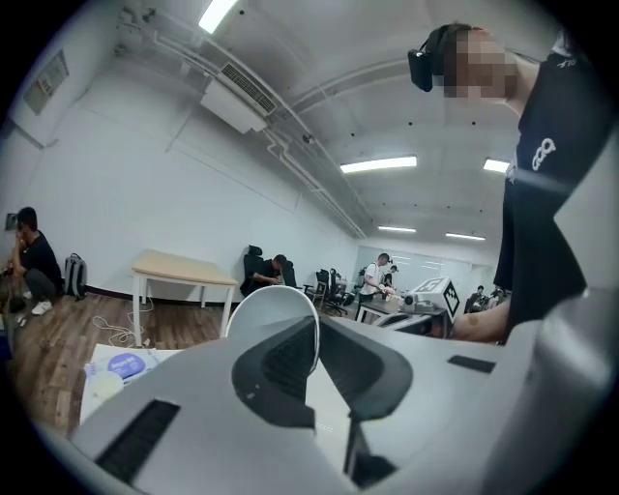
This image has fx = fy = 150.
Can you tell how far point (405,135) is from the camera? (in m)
approximately 1.950 meters
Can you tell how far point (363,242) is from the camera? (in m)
approximately 6.007 meters
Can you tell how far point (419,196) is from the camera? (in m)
approximately 3.559 meters
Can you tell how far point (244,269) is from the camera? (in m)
approximately 2.514 meters
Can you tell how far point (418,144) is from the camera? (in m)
approximately 2.009 meters
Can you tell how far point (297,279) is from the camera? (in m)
approximately 3.697 meters
